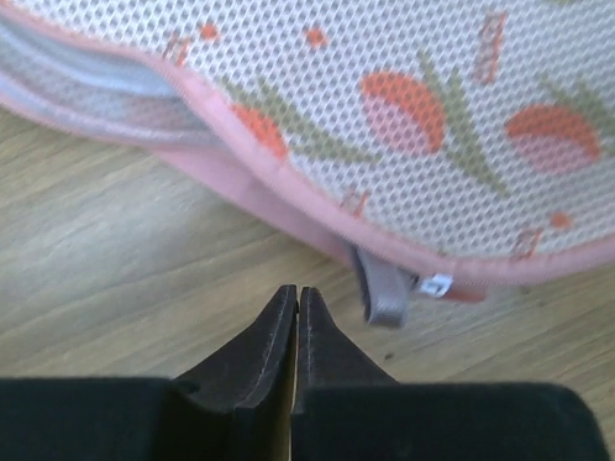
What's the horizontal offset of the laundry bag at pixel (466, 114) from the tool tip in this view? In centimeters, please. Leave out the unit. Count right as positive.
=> 5.0
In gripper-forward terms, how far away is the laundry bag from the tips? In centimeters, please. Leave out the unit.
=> 3.9
